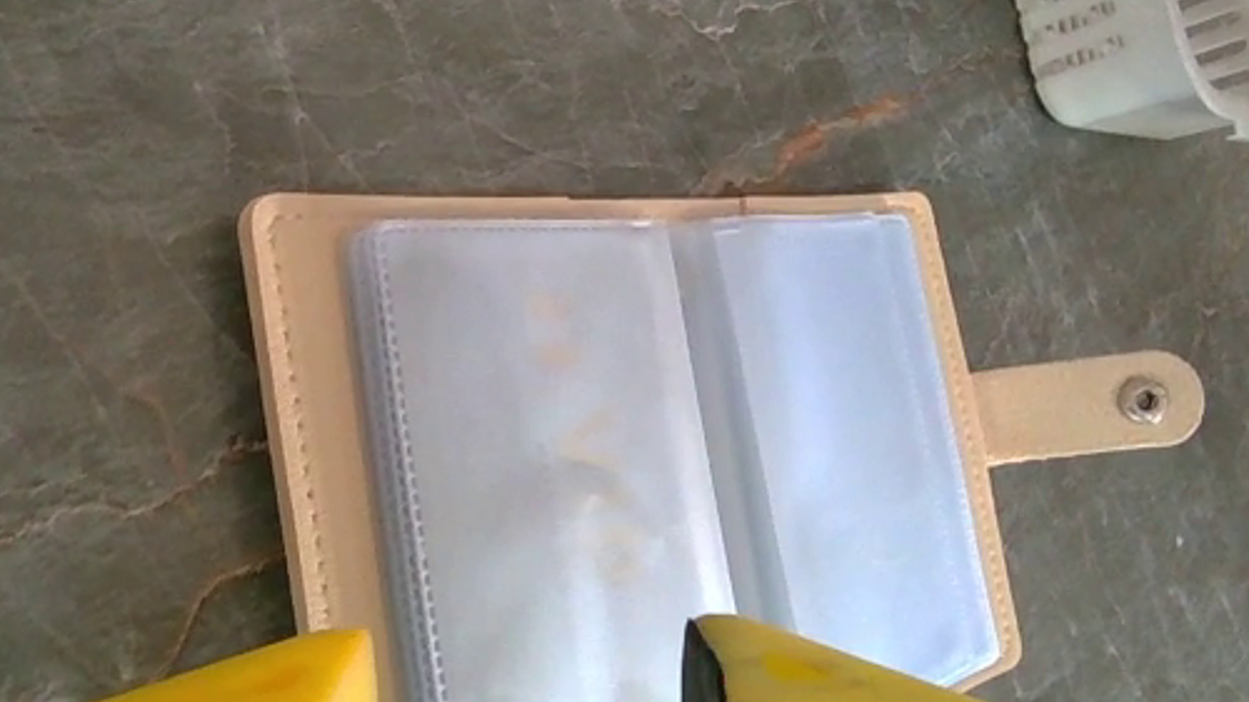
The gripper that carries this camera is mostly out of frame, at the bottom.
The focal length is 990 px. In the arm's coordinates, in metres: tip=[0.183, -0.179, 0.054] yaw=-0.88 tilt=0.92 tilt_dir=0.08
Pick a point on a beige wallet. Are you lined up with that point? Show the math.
Beige wallet: at (1117, 403)
Spot straight below the gripper: (321, 642)
Offset right in the image ≈ 0.175 m
Offset up in the image ≈ 0.044 m
Image right, in the arm's axes = (cos(yaw), sin(yaw)) = (cos(-0.88), sin(-0.88)) = (0.637, -0.771)
Image up, in the arm's axes = (-sin(yaw), cos(yaw)) = (0.771, 0.637)
Move = offset right × image right + offset up × image up = 0.175 × (0.637, -0.771) + 0.044 × (0.771, 0.637) = (0.145, -0.107) m
Target = tip + move = (0.183, -0.179) + (0.145, -0.107) = (0.328, -0.286) m
Length of the move = √(0.145² + (-0.107)²) = 0.180 m
Lined up (within 0.02 m)? 0.180 ≥ 0.02, so no
